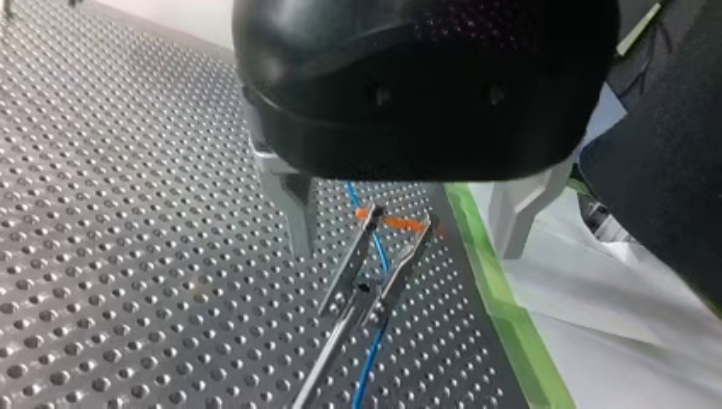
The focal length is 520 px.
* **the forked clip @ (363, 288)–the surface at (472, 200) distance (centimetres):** 47.6
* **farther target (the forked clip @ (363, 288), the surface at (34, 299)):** surface at (34, 299)
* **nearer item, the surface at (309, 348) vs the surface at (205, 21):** surface at (309, 348)
